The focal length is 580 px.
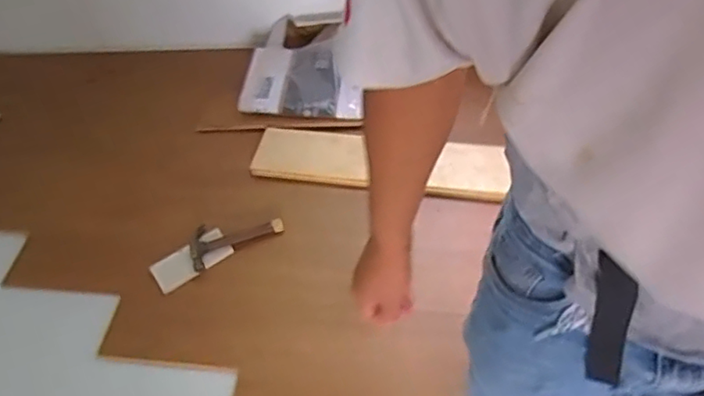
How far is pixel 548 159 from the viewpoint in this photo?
34.4cm

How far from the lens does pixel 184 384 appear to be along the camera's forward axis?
147.1cm

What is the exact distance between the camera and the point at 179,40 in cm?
224.0

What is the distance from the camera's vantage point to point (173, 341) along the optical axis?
1520 mm

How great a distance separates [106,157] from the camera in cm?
200.7

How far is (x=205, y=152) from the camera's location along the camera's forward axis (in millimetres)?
1992

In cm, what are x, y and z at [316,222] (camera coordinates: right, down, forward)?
(-10.8, 7.1, 172.9)

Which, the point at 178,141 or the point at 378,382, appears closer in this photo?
the point at 378,382

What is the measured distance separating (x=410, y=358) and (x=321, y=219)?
48.6cm

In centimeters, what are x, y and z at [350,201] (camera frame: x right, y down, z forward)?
(-0.7, 0.9, 175.2)

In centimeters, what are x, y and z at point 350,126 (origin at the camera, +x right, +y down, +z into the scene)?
(-0.7, -24.2, 195.9)

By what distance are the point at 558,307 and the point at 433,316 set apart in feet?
3.023

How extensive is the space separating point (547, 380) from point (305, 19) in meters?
1.771

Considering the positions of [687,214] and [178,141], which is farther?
[178,141]

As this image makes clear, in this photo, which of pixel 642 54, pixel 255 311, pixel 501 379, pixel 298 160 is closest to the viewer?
pixel 642 54

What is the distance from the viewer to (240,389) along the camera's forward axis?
4.739ft

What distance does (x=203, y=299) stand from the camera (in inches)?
62.93

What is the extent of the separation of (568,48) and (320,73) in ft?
5.919

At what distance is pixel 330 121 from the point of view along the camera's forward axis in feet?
6.426

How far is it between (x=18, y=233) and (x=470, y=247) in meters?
1.395

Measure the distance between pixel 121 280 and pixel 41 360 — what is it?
0.315 metres

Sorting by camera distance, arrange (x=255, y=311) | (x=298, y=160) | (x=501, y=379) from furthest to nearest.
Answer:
(x=298, y=160) → (x=255, y=311) → (x=501, y=379)
